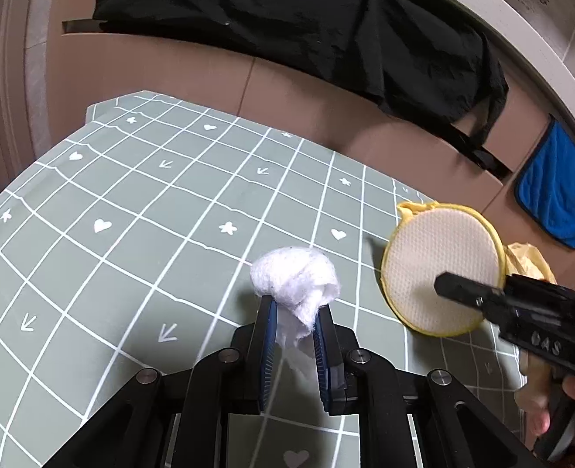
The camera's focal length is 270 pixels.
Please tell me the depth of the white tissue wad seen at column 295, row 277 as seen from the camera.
10.6 cm from the camera.
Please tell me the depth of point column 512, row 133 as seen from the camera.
27.9 cm from the camera.
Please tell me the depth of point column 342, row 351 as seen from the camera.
8.2 cm from the camera.
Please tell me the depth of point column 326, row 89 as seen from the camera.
32.1 cm from the camera.
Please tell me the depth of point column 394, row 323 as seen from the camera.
20.1 cm from the camera.
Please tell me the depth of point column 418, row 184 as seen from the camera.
38.0 cm from the camera.
